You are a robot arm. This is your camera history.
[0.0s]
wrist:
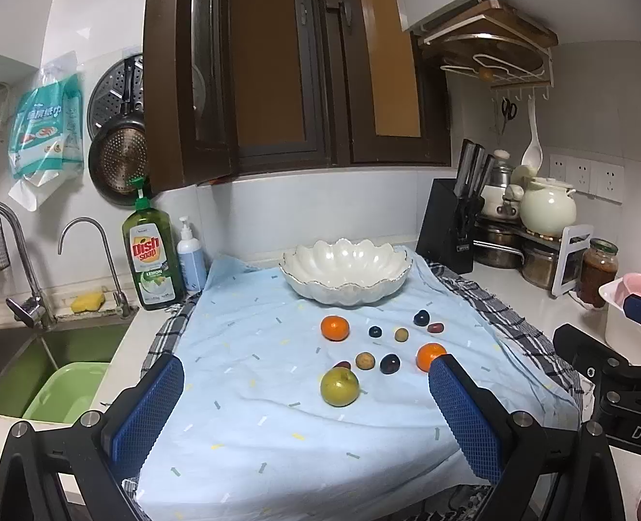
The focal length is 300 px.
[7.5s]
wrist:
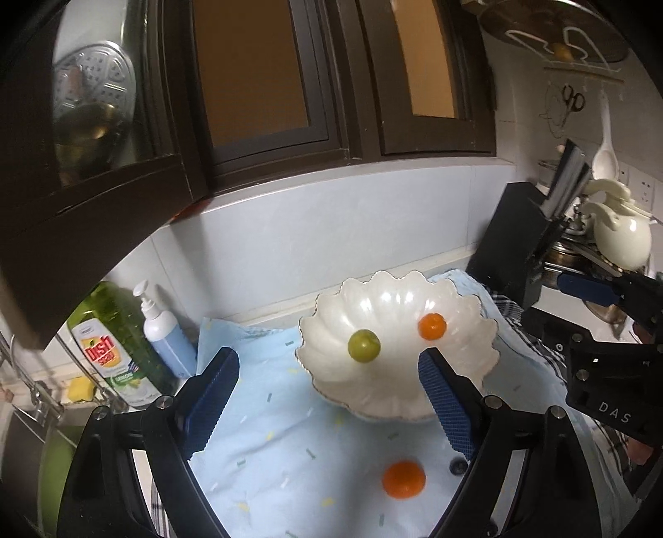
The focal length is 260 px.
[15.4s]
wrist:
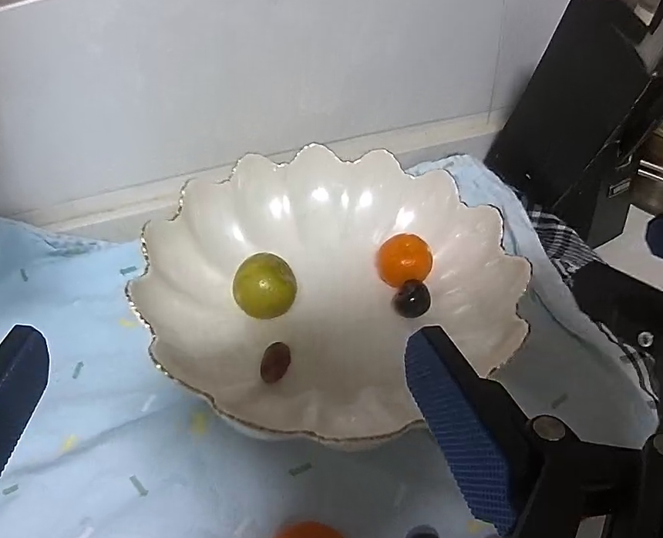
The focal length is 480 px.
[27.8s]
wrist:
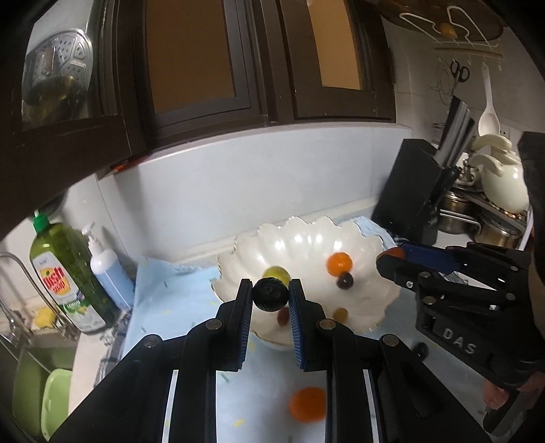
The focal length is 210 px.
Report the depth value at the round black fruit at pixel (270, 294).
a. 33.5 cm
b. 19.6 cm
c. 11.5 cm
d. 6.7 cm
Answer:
c
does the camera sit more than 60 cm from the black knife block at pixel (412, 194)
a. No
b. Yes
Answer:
a
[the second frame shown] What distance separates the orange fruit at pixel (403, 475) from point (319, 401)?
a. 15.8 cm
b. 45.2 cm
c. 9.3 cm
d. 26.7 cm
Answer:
a
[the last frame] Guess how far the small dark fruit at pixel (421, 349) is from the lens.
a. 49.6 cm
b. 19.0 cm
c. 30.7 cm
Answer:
b
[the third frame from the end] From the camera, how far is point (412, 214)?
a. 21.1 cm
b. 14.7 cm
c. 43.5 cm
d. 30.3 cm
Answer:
c
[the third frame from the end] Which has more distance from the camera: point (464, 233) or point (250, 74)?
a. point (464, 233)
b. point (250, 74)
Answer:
a
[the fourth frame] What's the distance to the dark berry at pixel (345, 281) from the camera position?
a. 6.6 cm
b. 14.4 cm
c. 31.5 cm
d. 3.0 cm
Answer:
c
